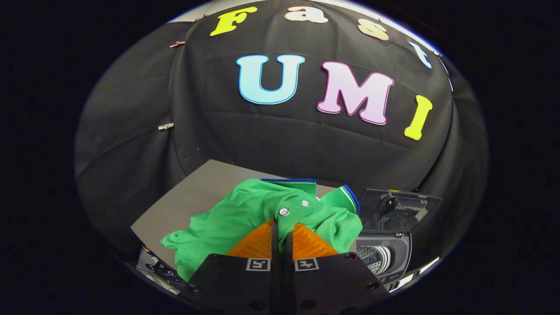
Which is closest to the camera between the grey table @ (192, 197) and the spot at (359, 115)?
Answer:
The grey table @ (192, 197) is in front.
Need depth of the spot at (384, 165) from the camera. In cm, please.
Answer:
73.8 cm or so.
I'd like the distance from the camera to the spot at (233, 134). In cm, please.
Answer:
About 81.2 cm.
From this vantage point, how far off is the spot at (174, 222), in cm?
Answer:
Close to 19.2 cm.
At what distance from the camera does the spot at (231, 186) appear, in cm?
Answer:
29.8 cm, roughly.
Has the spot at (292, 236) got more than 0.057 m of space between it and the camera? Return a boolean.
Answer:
True
